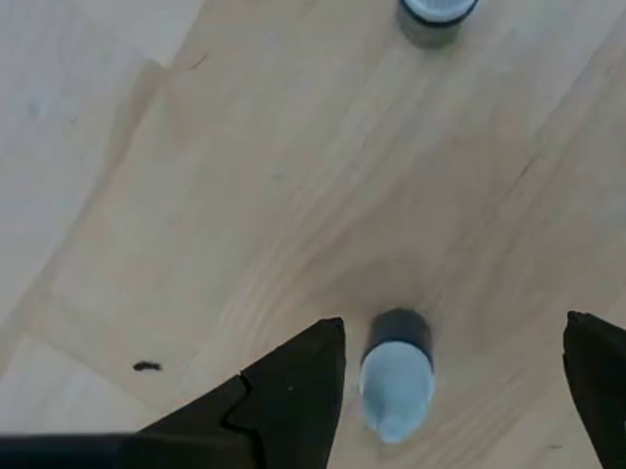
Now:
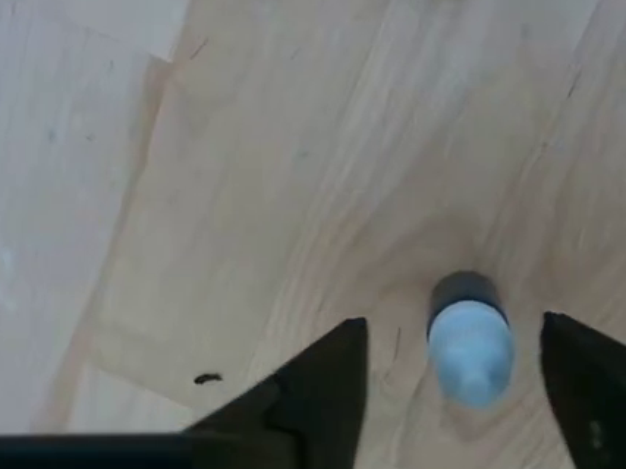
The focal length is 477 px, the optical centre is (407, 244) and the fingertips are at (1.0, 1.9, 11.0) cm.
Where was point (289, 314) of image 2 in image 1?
[238, 318]
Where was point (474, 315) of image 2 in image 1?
[403, 356]
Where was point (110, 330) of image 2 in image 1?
[57, 304]
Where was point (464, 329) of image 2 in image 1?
[392, 367]
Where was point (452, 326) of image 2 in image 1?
[383, 363]
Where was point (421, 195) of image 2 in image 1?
[380, 233]
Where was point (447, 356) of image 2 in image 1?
[375, 390]
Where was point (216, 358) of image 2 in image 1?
[159, 348]
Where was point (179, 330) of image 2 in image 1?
[127, 316]
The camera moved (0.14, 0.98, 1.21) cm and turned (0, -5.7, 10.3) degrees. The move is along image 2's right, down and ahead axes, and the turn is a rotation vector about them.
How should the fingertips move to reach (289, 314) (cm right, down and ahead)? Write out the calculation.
Same point in image 1: (238, 318)
Lens distortion: small
With the camera's turn undone = (238, 318) rotated by (0, 5.7, -10.3) degrees = (305, 340)
Parallax in y = 340 − 314 = 26 px
Pixels from centre = 340 − 244 = 96 px
Depth = (focal length × move down − pixels from centre × move ahead) ÷ parallax = (477 × 0.98 − 96 × 1.21) ÷ 26 = (467.46 − 116.16) ÷ 26 = 351.3 ÷ 26 = 13.5 cm
Right of the camera = (x − centre x) × depth ÷ focal length = (289 − 407) × 13.5 ÷ 477 = -3.3 cm
Down from the camera = (y − centre y) × depth ÷ focal length = (314 − 244) × 13.5 ÷ 477 = 2.0 cm
Offset = (right, down, depth) − fingertips = (-3.3, 2.0, 13.5) − (1.0, 1.9, 11.0) = (-4.3, 0.1, 2.5) cm
Between the fingers? no
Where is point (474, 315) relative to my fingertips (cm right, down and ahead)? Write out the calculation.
Same point in image 1: (403, 356)
Lens distortion: small
With the camera's turn undone = (403, 356) rotated by (0, 5.7, -10.3) degrees = (471, 351)
Parallax in y = 351 − 315 = 36 px
Pixels from centre = 351 − 244 = 107 px
Depth = (focal length × move down − pixels from centre × move ahead) ÷ parallax = (477 × 0.98 − 107 × 1.21) ÷ 36 = (467.46 − 129.47) ÷ 36 = 337.99 ÷ 36 = 9.4 cm
Right of the camera = (x − centre x) × depth ÷ focal length = (474 − 407) × 9.4 ÷ 477 = 1.3 cm
Down from the camera = (y − centre y) × depth ÷ focal length = (315 − 244) × 9.4 ÷ 477 = 1.4 cm
Offset = (right, down, depth) − fingertips = (1.3, 1.4, 9.4) − (1.0, 1.9, 11.0) = (0.3, -0.5, -1.6) cm
Between the fingers? yes
